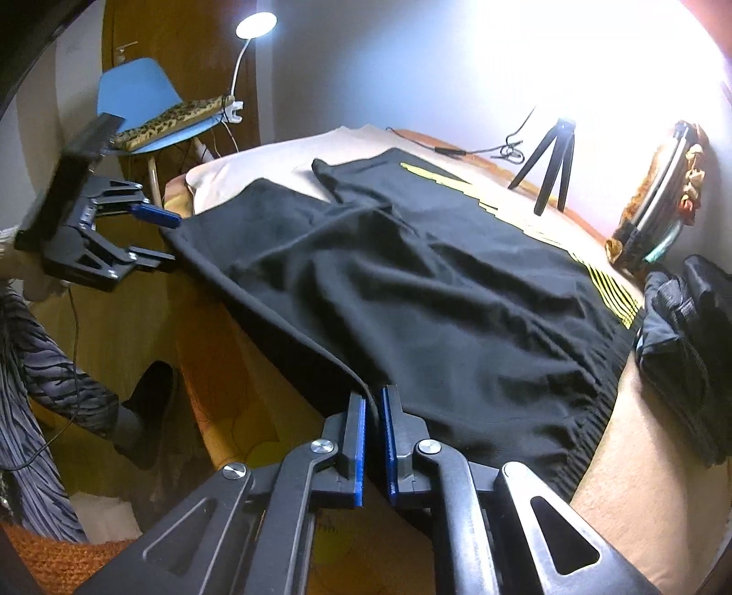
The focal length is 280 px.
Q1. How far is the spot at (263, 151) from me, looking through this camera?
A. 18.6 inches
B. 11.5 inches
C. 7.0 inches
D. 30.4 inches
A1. A.

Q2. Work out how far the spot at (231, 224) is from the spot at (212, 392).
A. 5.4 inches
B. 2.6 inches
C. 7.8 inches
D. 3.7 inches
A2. C.

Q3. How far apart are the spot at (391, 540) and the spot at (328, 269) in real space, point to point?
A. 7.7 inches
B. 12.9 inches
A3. A.

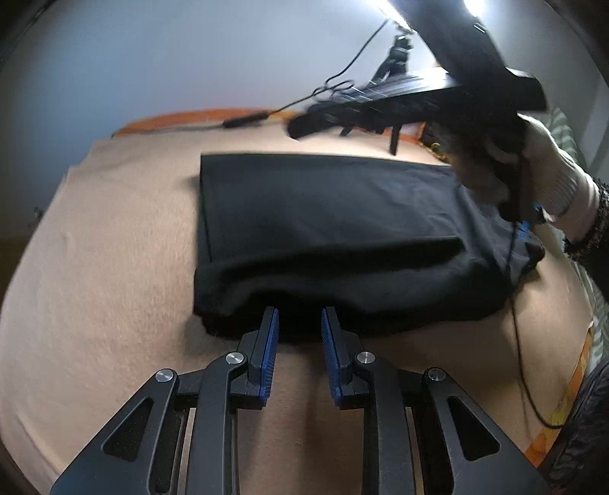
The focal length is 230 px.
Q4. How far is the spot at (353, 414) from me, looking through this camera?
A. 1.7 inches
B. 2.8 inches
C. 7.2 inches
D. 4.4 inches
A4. D.

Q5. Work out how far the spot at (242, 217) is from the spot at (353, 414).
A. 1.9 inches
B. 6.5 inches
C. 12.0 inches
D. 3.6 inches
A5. B.

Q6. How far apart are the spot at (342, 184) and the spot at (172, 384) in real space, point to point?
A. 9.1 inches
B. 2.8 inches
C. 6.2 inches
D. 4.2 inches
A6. A.

